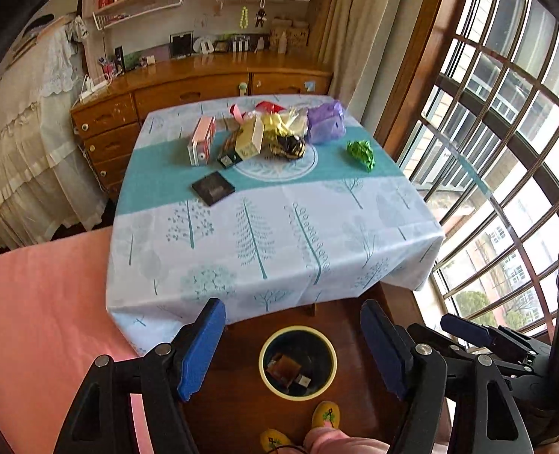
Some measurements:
Prompt: What's the range from the camera to point <342, 313>?
a. 164 centimetres
b. 96 centimetres
c. 278 centimetres
d. 57 centimetres
Response: b

Prompt: Estimate how far from the lens point <98, 271> is.
a. 88 centimetres
b. 43 centimetres
Response: b

Prompt: Roughly how far is point <98, 271> from point <405, 225> in the actual scene?
a. 152 centimetres
b. 328 centimetres
c. 71 centimetres
Response: c

